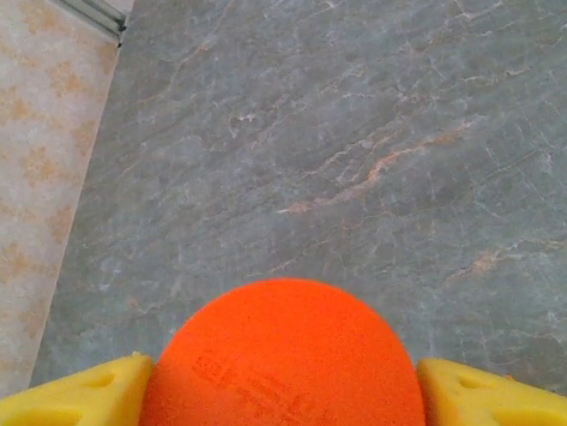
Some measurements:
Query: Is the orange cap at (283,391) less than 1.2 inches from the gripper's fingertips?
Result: yep
